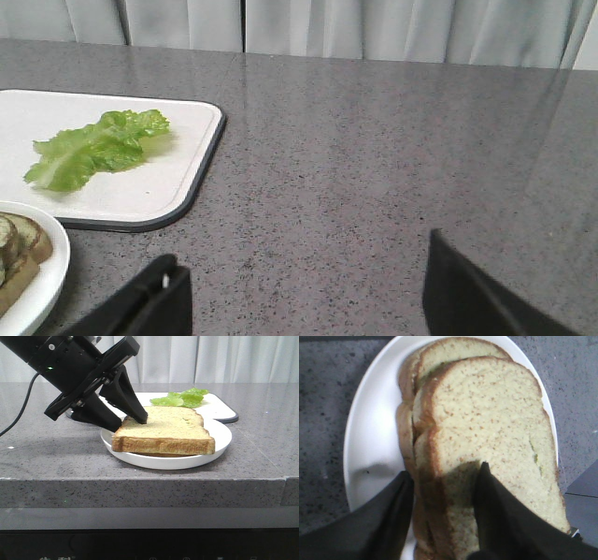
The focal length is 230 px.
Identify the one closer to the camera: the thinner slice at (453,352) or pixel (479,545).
Pixel (479,545)
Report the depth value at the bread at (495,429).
Around 5.5 inches
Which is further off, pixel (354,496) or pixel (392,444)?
Pixel (392,444)
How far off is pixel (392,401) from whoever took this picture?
Around 5.4 inches
